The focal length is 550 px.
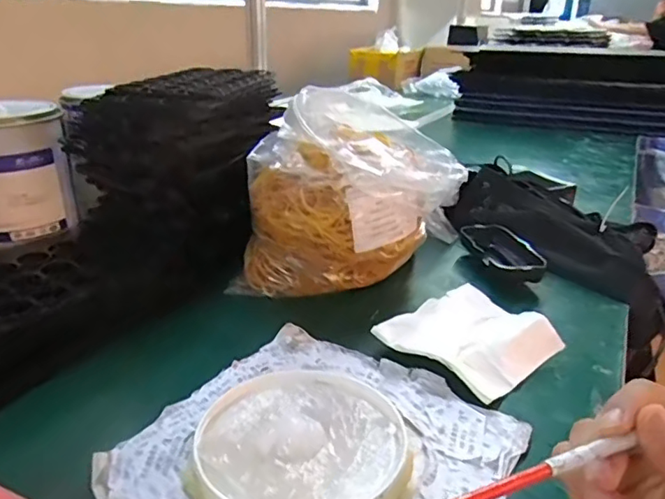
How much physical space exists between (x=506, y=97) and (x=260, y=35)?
2.129ft

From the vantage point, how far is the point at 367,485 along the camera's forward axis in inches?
11.27

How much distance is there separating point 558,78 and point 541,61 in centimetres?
5.4

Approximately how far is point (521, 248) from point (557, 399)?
0.218m

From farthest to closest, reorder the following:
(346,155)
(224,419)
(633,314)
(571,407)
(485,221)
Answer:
(485,221) > (633,314) > (346,155) > (571,407) > (224,419)

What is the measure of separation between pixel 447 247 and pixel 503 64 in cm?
81.2

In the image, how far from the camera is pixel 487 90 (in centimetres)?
130.1

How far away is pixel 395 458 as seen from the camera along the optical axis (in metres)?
0.305

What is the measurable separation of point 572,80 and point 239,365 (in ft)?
3.672

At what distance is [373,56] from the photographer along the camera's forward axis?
1744mm

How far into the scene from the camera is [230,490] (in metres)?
0.282

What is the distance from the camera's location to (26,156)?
0.489 metres

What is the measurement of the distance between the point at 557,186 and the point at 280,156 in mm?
379

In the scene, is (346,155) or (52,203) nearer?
(346,155)

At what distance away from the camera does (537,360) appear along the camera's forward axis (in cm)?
40.9

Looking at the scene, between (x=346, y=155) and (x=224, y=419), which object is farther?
(x=346, y=155)

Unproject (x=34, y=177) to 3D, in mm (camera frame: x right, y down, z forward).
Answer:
(-271, -66, 500)

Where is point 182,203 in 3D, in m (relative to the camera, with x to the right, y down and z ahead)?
(-0.136, -0.042, 0.496)

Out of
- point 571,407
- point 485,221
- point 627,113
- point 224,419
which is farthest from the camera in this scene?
point 627,113

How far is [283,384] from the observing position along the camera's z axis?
0.363 meters

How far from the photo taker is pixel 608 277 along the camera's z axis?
53.5 centimetres

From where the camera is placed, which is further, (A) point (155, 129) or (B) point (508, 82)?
(B) point (508, 82)

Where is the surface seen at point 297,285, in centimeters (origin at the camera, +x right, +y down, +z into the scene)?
(-3.1, 3.3, 49.7)
